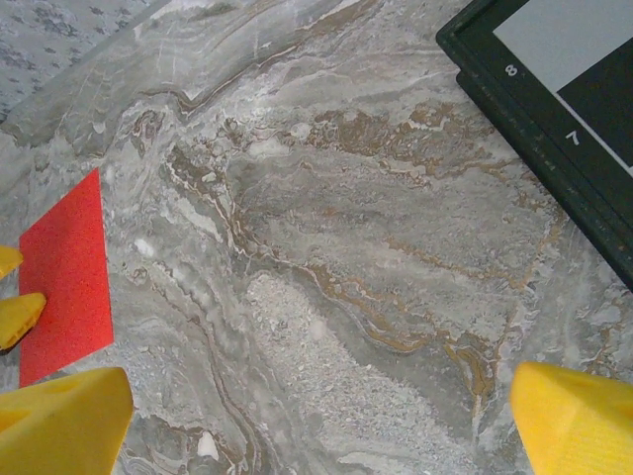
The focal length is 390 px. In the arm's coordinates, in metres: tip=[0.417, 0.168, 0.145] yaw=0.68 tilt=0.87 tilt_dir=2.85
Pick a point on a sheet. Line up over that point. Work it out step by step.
Sheet: at (67, 277)
Going straight down, the gripper lands at: (459, 355)
Offset right in the picture ~ -0.410 m
Offset up in the picture ~ 0.077 m
Picture right, in the arm's axes = (cos(yaw), sin(yaw)) = (cos(0.68), sin(0.68)) = (0.778, 0.629)
Picture up, in the arm's axes = (-sin(yaw), cos(yaw)) = (-0.629, 0.778)
Move = offset right * picture right + offset up * picture up = -0.410 * (0.778, 0.629) + 0.077 * (-0.629, 0.778) = (-0.367, -0.198) m
Target = tip + move = (0.417, 0.168) + (-0.367, -0.198) = (0.050, -0.030) m
Length of the move = sqrt((-0.367)**2 + (-0.198)**2) = 0.417 m
Lined up before the move (within 0.02 m)? 0.417 >= 0.02, so no
